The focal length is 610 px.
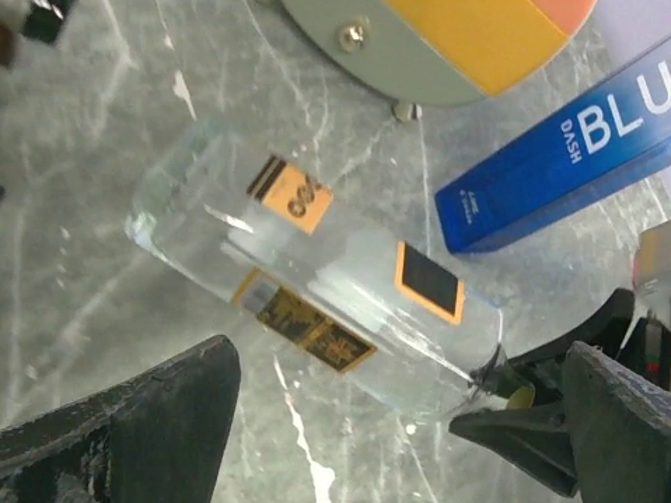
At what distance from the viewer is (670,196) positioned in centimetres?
79.8

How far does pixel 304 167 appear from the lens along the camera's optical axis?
18.93 inches

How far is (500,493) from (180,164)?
355 millimetres

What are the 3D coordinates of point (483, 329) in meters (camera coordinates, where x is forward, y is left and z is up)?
(0.319, -0.081, -0.043)

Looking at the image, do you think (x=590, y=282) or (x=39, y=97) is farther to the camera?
(x=590, y=282)

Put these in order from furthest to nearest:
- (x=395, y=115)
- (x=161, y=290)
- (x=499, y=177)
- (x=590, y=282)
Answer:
(x=590, y=282), (x=395, y=115), (x=499, y=177), (x=161, y=290)

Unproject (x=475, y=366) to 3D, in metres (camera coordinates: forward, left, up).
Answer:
(0.311, -0.074, -0.061)

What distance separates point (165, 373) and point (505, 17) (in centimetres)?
37.9

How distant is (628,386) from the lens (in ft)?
0.332

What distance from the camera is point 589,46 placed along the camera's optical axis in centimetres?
76.6

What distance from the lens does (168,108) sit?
17.43 inches

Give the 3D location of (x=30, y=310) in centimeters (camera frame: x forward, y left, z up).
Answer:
(35.8, 16.6, -3.3)

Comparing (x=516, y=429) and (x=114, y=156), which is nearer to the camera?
(x=516, y=429)

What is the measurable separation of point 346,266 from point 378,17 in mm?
240

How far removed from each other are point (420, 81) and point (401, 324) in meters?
0.253

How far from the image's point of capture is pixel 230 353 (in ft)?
0.483

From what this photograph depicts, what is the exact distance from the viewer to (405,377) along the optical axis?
1.025 feet

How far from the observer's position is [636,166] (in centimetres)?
37.8

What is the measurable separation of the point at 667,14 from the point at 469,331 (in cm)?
68.6

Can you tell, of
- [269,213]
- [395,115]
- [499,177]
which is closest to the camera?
[269,213]

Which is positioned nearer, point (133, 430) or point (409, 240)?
point (133, 430)

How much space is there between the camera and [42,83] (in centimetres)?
40.7

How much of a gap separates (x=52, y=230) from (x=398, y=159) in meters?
0.276
